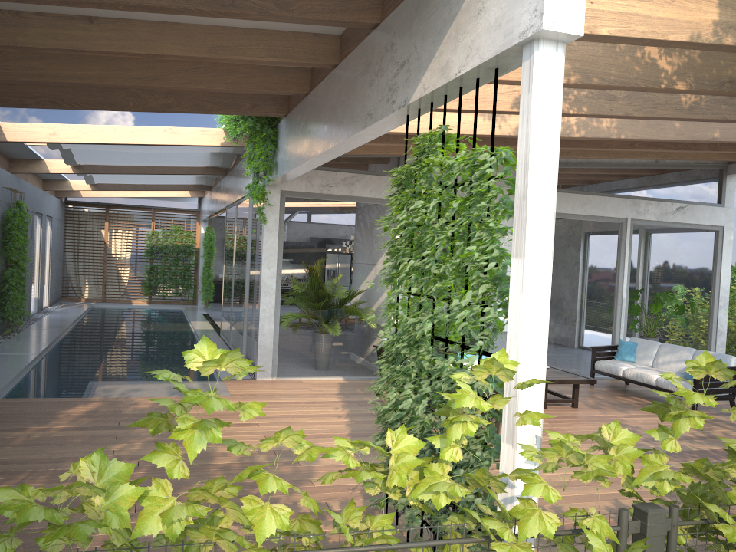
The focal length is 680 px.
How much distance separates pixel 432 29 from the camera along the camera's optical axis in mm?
3835

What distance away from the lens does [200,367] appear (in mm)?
1925

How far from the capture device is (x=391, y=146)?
9.36 meters

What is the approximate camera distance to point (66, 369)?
32.5 feet

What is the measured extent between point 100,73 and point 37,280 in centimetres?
1210

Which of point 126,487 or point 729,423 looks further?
point 729,423

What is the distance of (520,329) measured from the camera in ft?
9.51

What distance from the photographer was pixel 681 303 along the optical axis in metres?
11.6

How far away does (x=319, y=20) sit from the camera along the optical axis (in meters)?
4.71

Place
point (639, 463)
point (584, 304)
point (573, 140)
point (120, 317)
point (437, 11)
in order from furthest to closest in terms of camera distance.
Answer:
point (120, 317), point (584, 304), point (573, 140), point (639, 463), point (437, 11)

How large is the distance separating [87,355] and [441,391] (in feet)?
30.8

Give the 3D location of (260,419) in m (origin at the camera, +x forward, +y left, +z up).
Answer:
(7.18, 1.14, -1.52)

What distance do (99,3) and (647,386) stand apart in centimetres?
816

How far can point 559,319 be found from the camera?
10.9 m

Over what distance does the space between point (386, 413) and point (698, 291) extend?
9273 mm

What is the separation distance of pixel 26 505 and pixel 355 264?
27.2ft

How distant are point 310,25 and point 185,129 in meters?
5.17

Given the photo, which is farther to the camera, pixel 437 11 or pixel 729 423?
pixel 729 423

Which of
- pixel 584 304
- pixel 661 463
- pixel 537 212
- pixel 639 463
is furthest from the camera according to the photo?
pixel 584 304

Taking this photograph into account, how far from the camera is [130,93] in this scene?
7535 mm

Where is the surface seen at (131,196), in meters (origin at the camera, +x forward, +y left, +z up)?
(20.27, 7.07, 2.37)

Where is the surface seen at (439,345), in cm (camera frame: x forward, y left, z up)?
(372, -39, -38)
